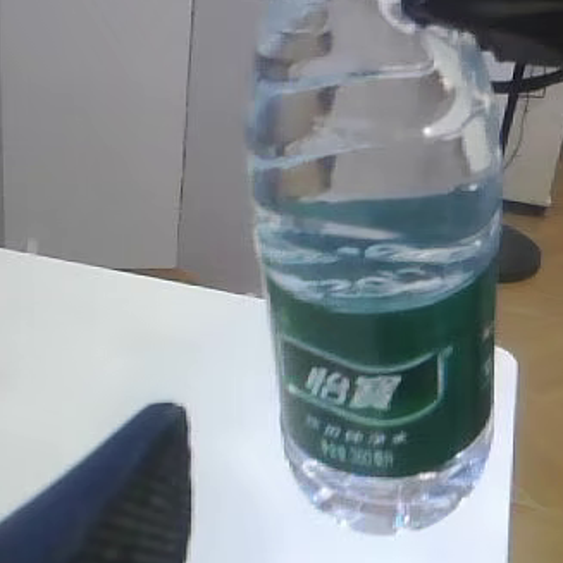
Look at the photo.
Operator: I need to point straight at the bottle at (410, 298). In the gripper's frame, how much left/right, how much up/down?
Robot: 0.1 centimeters to the right, then 2.2 centimeters down
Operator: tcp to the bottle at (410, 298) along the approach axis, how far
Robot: 10.0 centimeters
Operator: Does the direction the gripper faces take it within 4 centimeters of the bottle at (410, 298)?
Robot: yes
